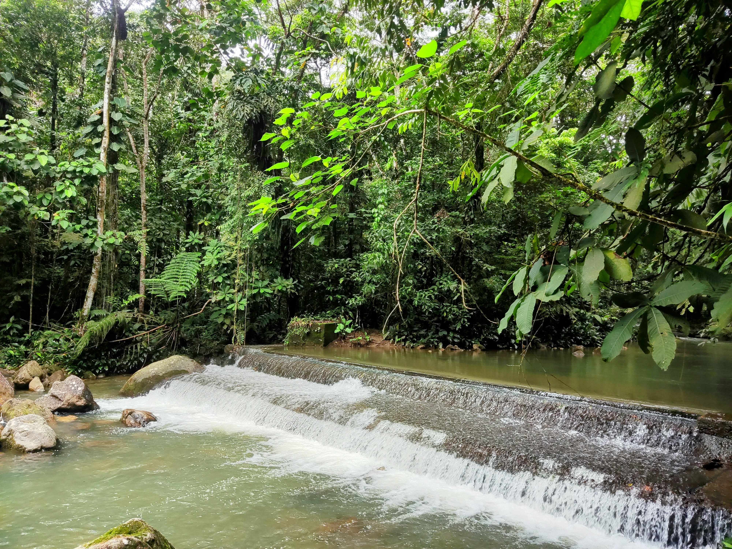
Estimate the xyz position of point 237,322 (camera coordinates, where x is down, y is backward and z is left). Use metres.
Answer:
(1.09, -10.27, 2.93)

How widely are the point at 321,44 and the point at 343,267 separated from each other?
5.52m

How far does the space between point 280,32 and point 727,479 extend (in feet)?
41.6

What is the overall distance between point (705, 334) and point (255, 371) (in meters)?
7.43

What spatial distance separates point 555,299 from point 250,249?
9624 mm

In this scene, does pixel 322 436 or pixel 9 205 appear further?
pixel 9 205

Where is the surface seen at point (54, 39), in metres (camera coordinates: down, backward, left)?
(-5.70, -10.94, 7.57)

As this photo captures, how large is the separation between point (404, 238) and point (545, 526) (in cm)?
541

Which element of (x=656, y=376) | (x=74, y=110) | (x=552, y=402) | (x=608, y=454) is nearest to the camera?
(x=608, y=454)

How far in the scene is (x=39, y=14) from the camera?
33.7ft

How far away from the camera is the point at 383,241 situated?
9625mm

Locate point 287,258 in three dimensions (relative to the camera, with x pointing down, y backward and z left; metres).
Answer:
(-0.39, -10.90, 1.90)

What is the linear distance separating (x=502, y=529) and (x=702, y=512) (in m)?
1.31

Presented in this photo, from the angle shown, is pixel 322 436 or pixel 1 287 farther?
pixel 1 287

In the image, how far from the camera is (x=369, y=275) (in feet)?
33.6

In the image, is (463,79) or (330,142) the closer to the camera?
(463,79)

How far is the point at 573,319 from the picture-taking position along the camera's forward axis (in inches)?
402

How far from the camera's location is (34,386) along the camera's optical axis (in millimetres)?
7574

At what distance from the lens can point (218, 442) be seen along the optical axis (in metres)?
5.34

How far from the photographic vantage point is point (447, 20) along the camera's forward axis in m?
3.18

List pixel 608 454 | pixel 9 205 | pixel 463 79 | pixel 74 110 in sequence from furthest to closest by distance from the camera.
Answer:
pixel 74 110 → pixel 9 205 → pixel 608 454 → pixel 463 79

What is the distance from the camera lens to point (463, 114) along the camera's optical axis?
1746mm

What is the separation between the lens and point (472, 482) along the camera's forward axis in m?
4.03
